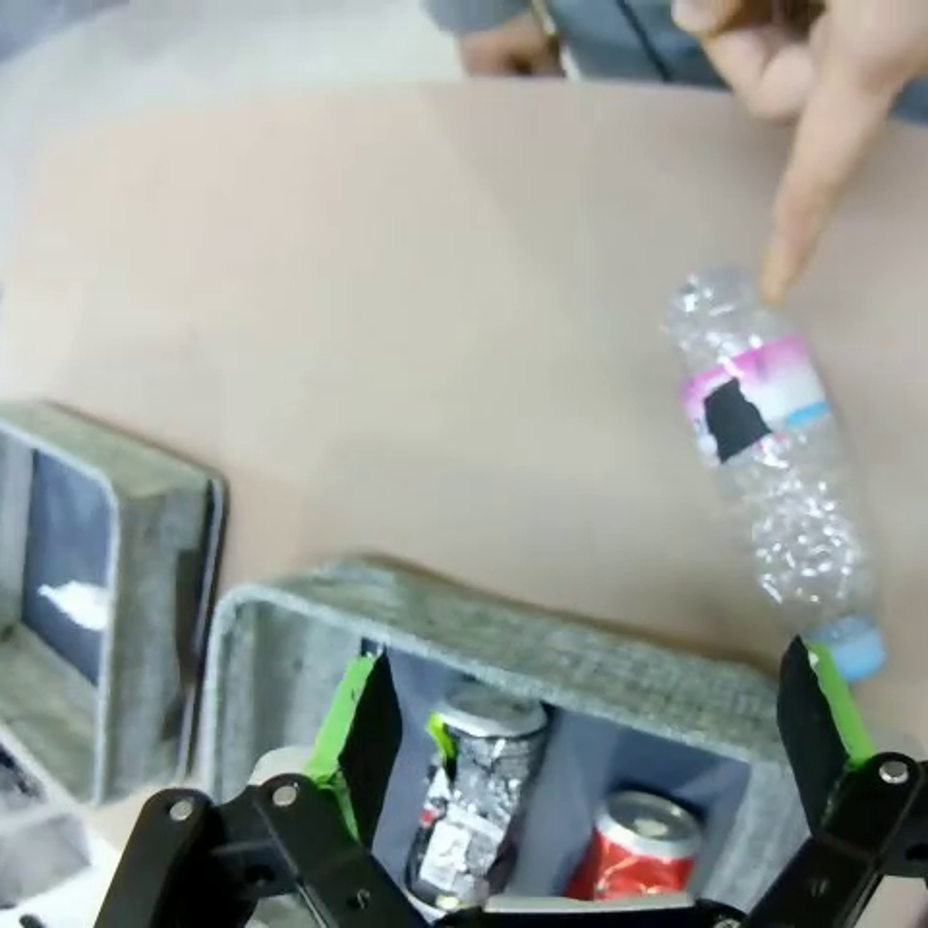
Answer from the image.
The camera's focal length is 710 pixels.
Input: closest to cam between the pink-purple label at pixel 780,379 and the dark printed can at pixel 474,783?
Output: the pink-purple label
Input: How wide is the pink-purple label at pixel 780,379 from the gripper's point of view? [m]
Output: 0.031 metres
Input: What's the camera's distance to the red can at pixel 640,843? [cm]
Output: 26.5 centimetres
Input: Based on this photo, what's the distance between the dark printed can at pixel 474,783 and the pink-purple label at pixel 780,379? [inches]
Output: 8.5 inches
